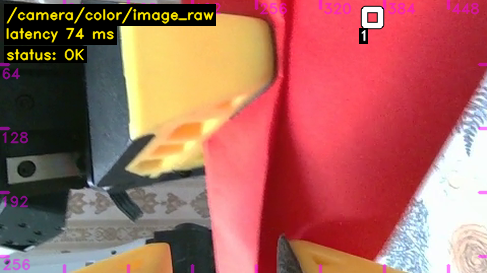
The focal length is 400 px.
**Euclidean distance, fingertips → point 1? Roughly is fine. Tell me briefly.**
Distance from the fingertips to point 1: 6 cm.

